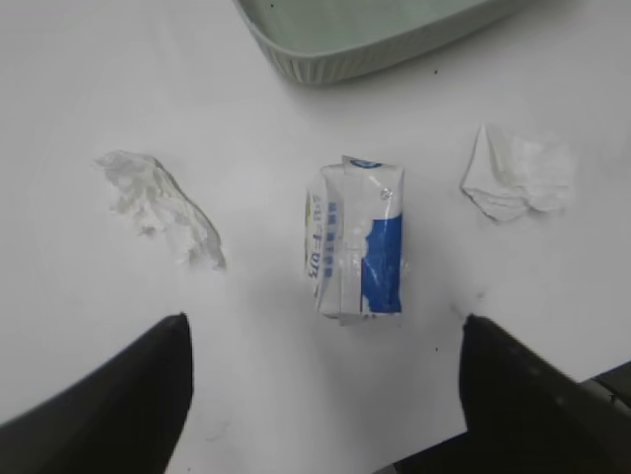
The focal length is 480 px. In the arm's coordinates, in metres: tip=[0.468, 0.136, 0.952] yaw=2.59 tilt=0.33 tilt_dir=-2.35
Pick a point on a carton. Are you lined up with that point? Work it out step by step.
Carton: pixel (355, 238)
Going straight down, the gripper lands at: (299, 259)
Offset right in the image ≈ 0.020 m
Offset up in the image ≈ 0.021 m
Image right, in the arm's axes = (cos(yaw), sin(yaw)) = (cos(2.59), sin(2.59)) = (-0.852, 0.524)
Image up, in the arm's axes = (-sin(yaw), cos(yaw)) = (-0.524, -0.852)
Move = offset right · image right + offset up · image up = 0.020 · (-0.852, 0.524) + 0.021 · (-0.524, -0.852) = (-0.028, -0.007) m
New position = tip + move = (0.468, 0.136) + (-0.028, -0.007) = (0.440, 0.129) m
Length of the move = √((-0.028)² + (-0.007)²) = 0.029 m
Lined up (within 0.02 m)? 0.029 ≥ 0.02, so no
